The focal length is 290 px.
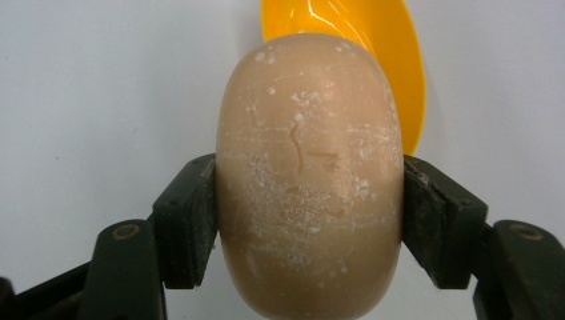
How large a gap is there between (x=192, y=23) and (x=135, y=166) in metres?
0.101

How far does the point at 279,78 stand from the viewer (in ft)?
0.238

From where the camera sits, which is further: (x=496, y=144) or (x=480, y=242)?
(x=496, y=144)

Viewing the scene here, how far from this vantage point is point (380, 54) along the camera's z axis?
0.525ft

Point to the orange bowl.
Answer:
(392, 60)

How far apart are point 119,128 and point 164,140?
0.030 meters

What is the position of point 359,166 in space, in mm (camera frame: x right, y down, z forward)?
(19, 2, 72)

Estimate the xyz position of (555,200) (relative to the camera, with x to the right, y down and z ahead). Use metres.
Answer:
(0.175, 0.026, 0.185)

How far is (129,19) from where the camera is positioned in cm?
19.3

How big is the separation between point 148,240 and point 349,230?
4.7cm

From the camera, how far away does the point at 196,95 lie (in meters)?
0.188

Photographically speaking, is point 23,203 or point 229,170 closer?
point 229,170

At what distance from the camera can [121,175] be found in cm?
18.2

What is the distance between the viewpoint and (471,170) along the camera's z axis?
18.6 cm

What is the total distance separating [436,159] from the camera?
0.186 metres

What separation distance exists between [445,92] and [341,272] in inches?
6.55

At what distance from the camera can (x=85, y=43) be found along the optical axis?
0.626ft

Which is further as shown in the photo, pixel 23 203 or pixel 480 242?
pixel 23 203
